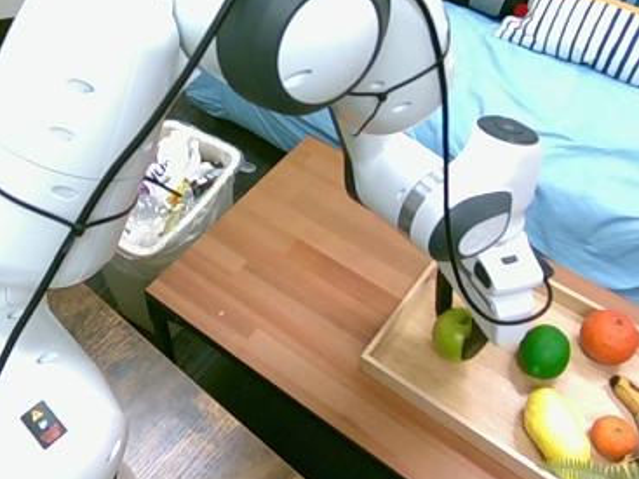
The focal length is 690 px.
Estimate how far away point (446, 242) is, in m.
0.701
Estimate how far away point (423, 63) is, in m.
0.515
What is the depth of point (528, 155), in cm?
72.1
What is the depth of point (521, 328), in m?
0.794
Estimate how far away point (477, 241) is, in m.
0.714
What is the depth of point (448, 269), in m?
0.901
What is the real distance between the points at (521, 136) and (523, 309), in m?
0.204
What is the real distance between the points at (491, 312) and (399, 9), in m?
0.464
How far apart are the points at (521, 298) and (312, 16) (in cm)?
54.2
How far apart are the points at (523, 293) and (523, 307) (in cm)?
1.6
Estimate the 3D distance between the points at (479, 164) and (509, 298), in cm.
17.3
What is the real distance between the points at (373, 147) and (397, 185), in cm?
4.9
